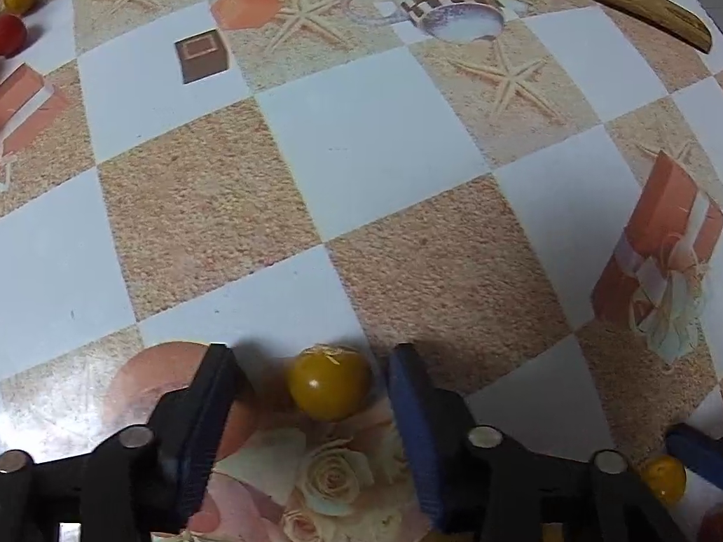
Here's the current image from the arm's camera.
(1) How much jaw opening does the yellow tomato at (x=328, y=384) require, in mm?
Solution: 23 mm
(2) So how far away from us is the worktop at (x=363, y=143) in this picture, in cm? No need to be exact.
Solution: 15 cm
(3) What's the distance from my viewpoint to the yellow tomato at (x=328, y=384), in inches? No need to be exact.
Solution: 4 in
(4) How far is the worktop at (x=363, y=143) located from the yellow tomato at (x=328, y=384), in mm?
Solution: 83 mm
